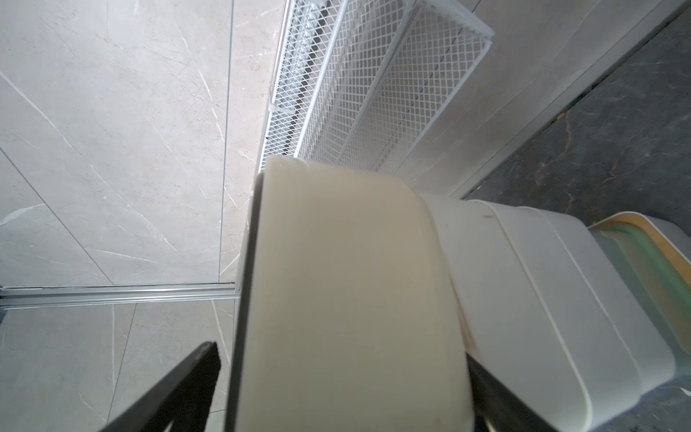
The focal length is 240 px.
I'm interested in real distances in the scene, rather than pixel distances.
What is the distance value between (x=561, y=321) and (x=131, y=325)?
0.835 metres

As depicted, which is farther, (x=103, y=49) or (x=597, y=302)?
(x=103, y=49)

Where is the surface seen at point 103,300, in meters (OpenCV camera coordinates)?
(-0.589, 0.202, 0.621)

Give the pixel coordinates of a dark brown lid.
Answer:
[344,279]

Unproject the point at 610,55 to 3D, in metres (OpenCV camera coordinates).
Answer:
(0.382, -0.207, 0.334)

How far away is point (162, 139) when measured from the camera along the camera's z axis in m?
0.328

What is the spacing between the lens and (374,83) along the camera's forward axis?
18.4cm

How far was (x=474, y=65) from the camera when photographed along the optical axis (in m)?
0.198

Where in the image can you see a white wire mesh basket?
(373, 94)

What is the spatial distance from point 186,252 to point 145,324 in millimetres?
252

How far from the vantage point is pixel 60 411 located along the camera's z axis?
50.8 cm

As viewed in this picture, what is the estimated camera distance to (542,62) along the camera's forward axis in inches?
13.39

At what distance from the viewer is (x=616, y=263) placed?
20.0 centimetres

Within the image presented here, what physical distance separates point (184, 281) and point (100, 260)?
0.630 feet

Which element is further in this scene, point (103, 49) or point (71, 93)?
point (71, 93)

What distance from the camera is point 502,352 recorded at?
10.1 centimetres

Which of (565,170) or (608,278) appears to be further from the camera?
(565,170)

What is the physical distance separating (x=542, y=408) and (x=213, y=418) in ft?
2.377

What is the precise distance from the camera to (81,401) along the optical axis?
1.725 ft
